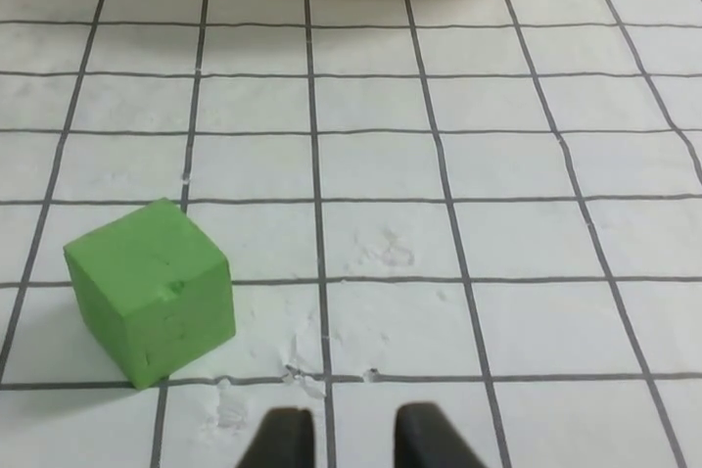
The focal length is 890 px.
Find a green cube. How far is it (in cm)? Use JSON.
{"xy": [152, 281], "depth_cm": 24.4}
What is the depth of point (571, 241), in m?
0.309
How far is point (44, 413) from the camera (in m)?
0.255
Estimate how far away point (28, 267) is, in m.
0.297
